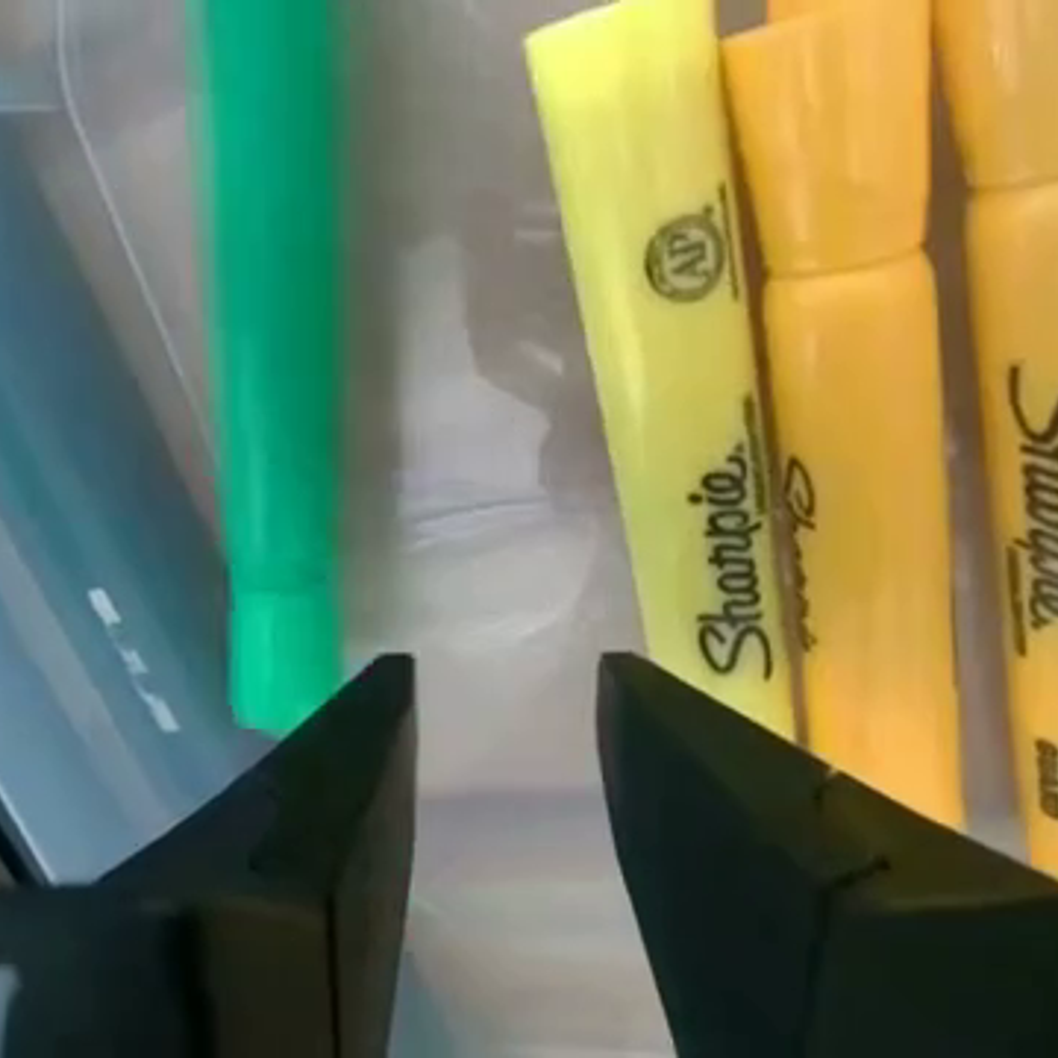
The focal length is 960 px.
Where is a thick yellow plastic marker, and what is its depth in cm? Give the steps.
Location: (827, 72)
Endpoints: (778, 417), (943, 410)
Span in the image = √((943 - 778)² + (417 - 410)²) = 165 px
Physical span ≈ 1.6 cm
Distance from the camera = focal length · physical span / span in the image = 960 · 1.6 / 165 = 9.3 cm
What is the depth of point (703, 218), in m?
0.095
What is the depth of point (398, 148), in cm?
12.0
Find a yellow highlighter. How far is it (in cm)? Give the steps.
Location: (627, 60)
Endpoints: (598, 381), (753, 362)
Span in the image = √((753 - 598)² + (381 - 362)²) = 156 px
Physical span ≈ 1.6 cm
Distance from the camera = focal length · physical span / span in the image = 960 · 1.6 / 156 = 9.8 cm
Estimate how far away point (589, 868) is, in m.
0.168
